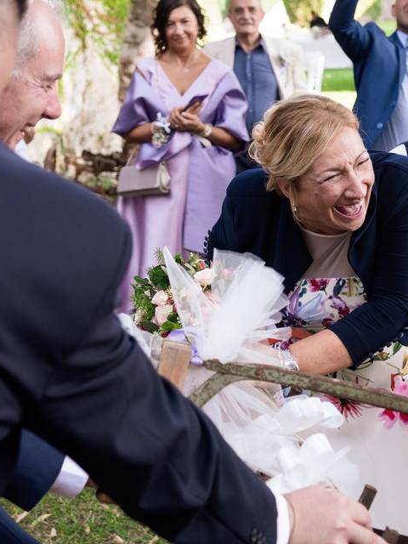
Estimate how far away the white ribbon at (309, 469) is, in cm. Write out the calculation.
Edge pixels: (267, 481), (360, 486)
Actual size ~ 18.8 cm
Size in the image = sqrt((360 - 267)**2 + (486 - 481)**2) = 93 px
Focal length ~ 1000 px
Distance from the camera = focal length * actual size / size in the image = 1000 * 18.8 / 93 = 202.2 cm
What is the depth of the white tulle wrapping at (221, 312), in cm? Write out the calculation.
Edge pixels: (172, 299), (285, 300)
Actual size ~ 28.6 cm
Size in the image = sqrt((285 - 172)**2 + (300 - 299)**2) = 113 px
Distance from the camera = focal length * actual size / size in the image = 1000 * 28.6 / 113 = 253.1 cm
